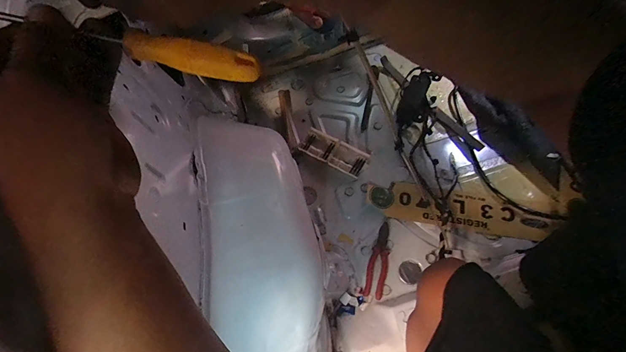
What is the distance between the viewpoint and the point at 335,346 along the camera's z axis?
0.761m

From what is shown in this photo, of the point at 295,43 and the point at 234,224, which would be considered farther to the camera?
the point at 295,43

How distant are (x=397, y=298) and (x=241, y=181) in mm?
507

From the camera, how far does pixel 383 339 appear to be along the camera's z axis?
713mm

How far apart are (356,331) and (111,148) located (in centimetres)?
70.3

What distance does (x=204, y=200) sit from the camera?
481mm

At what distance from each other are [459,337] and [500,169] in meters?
0.637

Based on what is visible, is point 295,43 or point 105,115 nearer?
point 105,115

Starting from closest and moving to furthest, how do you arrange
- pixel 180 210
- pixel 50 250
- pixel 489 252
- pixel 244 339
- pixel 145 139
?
pixel 50 250, pixel 145 139, pixel 180 210, pixel 244 339, pixel 489 252

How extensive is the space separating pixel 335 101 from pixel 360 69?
0.427ft

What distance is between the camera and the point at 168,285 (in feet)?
0.674

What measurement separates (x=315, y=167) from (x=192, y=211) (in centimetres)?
55.3

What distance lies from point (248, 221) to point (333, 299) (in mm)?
402

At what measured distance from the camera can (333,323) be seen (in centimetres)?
78.2

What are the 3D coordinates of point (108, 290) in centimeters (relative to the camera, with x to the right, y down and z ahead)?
(-11.2, 6.2, 17.1)

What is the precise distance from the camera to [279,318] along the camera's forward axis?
0.462 m

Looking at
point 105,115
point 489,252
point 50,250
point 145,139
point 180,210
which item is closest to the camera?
point 50,250

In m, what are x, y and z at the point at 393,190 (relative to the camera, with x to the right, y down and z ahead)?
(0.231, 0.042, 0.896)

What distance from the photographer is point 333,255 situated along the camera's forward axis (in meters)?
0.838

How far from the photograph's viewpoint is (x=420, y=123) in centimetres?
96.0

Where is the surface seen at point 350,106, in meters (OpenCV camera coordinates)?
(0.125, -0.229, 1.036)

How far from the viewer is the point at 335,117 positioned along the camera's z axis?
100.6 centimetres

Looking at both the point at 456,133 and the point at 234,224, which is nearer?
the point at 234,224
